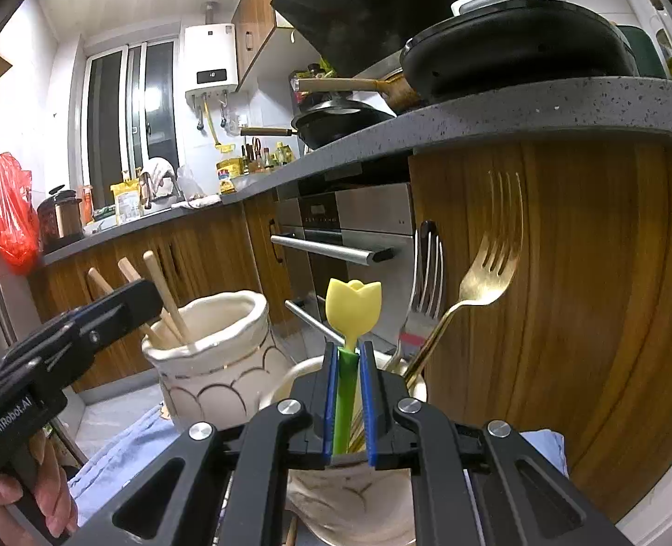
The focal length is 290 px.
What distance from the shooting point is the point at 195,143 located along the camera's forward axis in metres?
1.542

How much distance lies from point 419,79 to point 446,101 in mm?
46

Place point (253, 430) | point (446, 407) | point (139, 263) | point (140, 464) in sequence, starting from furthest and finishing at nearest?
1. point (139, 263)
2. point (446, 407)
3. point (140, 464)
4. point (253, 430)

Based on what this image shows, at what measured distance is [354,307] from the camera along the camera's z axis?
0.128 meters

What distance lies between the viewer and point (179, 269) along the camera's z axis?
116.6 cm

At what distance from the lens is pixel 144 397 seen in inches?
42.01

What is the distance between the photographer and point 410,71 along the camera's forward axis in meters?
0.257

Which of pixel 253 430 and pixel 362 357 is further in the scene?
pixel 362 357

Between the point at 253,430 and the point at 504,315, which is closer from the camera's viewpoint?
the point at 253,430

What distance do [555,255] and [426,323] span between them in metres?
0.195

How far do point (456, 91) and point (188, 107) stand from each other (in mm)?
1875

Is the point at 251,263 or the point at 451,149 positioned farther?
the point at 251,263

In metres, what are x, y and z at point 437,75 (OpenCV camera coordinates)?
(0.101, -0.203, 0.227)

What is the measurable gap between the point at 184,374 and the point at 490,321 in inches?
12.74

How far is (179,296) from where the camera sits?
1181mm

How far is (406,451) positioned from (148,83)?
7.785 ft

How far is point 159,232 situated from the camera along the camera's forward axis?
1092 mm

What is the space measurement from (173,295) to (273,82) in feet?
4.506

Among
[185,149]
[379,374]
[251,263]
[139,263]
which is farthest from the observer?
[185,149]

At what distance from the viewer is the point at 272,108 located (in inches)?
59.68

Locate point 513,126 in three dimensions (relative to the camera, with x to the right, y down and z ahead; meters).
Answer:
(0.156, -0.132, 0.193)

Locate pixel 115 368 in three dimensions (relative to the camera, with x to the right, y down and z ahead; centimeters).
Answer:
(-110.0, 45.8, 104.8)

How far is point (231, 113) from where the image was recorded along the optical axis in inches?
62.67
